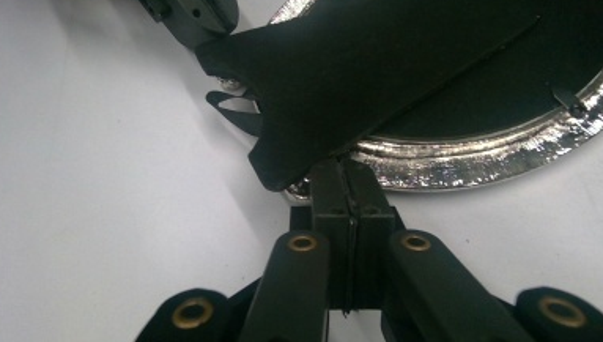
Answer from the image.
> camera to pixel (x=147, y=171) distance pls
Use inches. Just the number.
4.9
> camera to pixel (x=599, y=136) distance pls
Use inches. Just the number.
4.9
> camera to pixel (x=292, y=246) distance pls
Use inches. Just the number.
2.6
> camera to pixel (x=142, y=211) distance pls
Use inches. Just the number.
4.6
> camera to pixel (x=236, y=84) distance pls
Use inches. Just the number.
5.2
